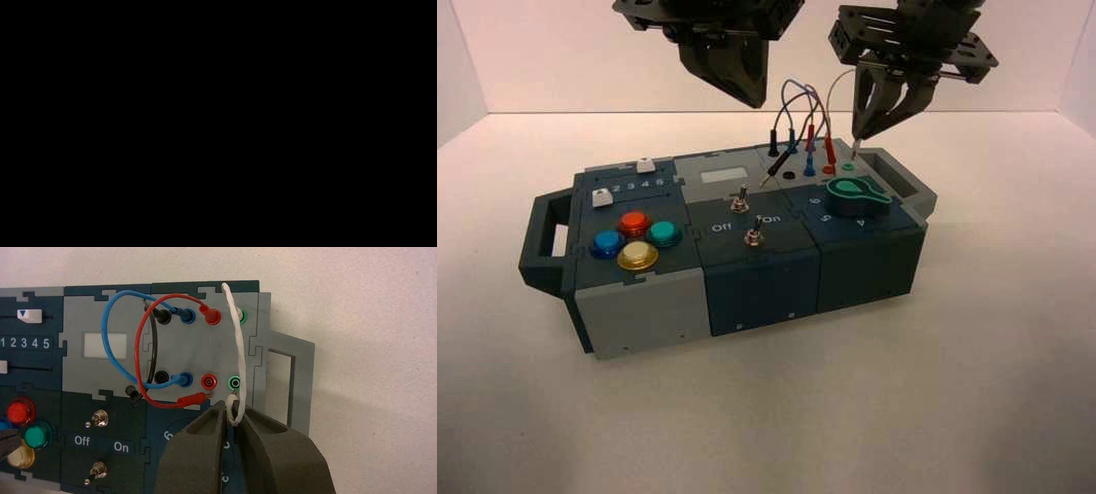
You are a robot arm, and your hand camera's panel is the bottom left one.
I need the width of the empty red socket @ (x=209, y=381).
1.5 centimeters
